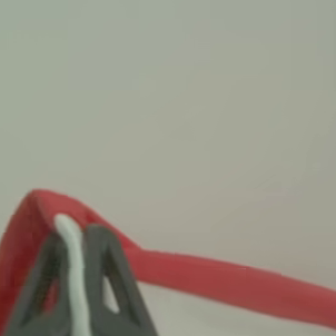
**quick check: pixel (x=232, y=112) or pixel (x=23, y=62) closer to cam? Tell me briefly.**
Looks like pixel (x=23, y=62).

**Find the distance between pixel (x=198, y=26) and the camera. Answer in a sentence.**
It's about 303 millimeters away.

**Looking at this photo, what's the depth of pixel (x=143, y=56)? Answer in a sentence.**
It's about 294 millimeters away.

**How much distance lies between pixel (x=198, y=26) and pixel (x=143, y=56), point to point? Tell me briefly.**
Estimated: 34 millimeters.

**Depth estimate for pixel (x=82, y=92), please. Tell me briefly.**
Estimated at 284 millimeters.

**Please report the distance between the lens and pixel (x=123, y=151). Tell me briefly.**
Approximately 296 millimeters.

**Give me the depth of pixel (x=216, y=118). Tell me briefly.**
Roughly 313 millimeters from the viewpoint.

